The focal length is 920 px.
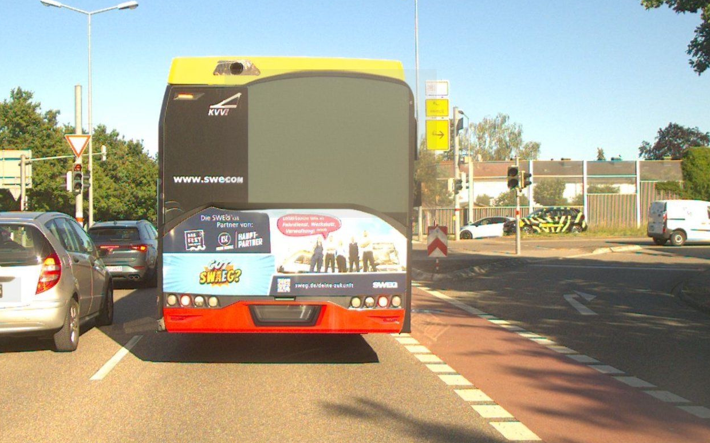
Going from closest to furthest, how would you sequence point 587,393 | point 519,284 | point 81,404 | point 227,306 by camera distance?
point 81,404
point 587,393
point 227,306
point 519,284

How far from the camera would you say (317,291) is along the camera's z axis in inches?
355

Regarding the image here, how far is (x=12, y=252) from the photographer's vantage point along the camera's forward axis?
33.4 ft

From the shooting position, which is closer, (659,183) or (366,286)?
(366,286)

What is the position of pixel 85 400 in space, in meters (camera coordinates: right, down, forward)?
(-2.29, 1.45, 7.73)

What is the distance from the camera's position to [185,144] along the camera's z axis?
8.90m

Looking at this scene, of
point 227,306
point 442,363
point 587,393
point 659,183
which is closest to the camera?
point 587,393

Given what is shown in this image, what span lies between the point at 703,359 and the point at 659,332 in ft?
8.11

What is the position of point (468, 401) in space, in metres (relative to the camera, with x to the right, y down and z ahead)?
(0.94, 1.44, 7.85)

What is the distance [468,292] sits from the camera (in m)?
19.4

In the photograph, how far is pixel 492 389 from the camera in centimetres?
848

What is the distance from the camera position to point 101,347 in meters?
10.9

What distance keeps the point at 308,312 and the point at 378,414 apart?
6.73 feet

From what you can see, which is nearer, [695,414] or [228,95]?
[695,414]

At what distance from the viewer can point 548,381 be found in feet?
29.3

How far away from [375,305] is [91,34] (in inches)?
1023

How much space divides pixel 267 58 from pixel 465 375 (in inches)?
141

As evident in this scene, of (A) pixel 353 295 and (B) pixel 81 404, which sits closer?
(B) pixel 81 404

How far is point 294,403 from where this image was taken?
308 inches

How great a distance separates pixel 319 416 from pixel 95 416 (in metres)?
1.74

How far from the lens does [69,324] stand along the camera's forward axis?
10.3 m

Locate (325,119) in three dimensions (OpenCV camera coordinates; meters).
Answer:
(-0.29, -0.94, 9.00)

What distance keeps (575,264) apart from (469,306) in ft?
41.0
